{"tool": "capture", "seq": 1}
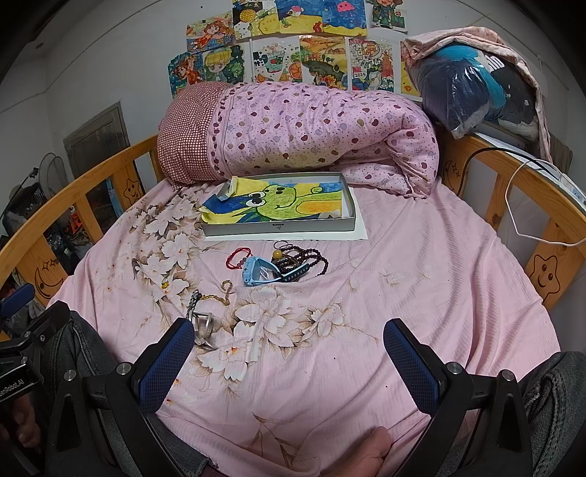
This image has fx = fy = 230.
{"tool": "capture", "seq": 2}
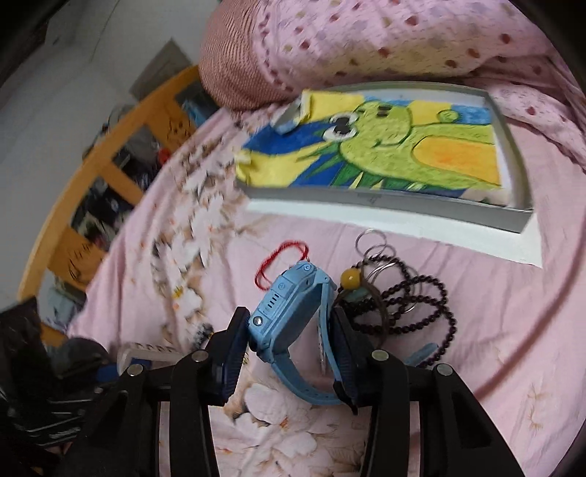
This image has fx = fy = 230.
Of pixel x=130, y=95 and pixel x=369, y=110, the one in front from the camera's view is pixel x=369, y=110.
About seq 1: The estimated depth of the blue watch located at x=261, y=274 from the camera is 383 mm.
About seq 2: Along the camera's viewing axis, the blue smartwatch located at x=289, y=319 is 102 mm out.
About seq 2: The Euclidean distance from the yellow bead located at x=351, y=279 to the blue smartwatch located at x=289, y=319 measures 88 mm.
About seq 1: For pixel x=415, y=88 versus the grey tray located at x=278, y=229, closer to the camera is the grey tray located at x=278, y=229.
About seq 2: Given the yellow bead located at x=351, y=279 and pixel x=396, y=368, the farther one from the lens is the yellow bead located at x=351, y=279.
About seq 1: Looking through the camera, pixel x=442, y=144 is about 542 mm away.
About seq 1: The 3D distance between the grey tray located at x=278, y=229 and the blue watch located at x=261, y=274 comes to 133 mm.
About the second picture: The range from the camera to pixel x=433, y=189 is 155 mm.
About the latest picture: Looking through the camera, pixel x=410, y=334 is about 145 mm away.
